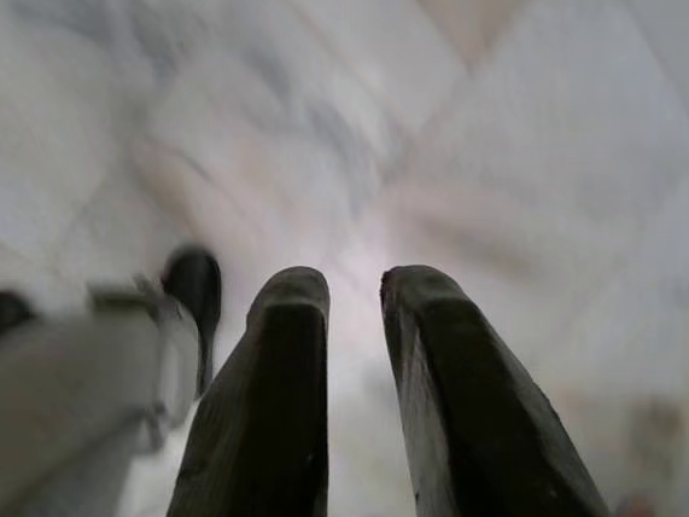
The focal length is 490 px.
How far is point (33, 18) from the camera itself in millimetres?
548

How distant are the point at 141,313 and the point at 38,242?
1.176 ft

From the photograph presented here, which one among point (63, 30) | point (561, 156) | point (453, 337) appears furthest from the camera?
point (561, 156)

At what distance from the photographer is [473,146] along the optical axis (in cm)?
62.7

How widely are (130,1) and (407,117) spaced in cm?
35.3

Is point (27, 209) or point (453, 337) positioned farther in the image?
point (27, 209)

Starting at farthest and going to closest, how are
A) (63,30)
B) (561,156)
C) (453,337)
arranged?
(561,156) > (63,30) > (453,337)

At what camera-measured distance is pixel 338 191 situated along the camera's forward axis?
0.61m

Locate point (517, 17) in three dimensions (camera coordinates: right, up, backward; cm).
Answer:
(21.7, 30.4, -61.1)

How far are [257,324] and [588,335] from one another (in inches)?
28.14

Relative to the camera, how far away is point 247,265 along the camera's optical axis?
0.61 meters

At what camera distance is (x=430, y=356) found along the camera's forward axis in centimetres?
6.7

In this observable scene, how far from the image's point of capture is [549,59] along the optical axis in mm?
624

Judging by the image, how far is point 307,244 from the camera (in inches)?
24.32

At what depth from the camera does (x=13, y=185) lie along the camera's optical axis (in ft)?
1.86

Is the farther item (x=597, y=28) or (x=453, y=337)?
(x=597, y=28)

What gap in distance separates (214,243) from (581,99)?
50.9 centimetres

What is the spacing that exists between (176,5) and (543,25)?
1.488 feet

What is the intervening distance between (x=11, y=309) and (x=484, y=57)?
2.147 feet

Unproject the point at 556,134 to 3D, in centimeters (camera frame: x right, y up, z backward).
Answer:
(27.7, 16.2, -63.9)

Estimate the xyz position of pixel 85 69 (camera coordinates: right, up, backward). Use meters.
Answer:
(-0.304, 0.221, -0.561)

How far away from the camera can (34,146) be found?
565mm
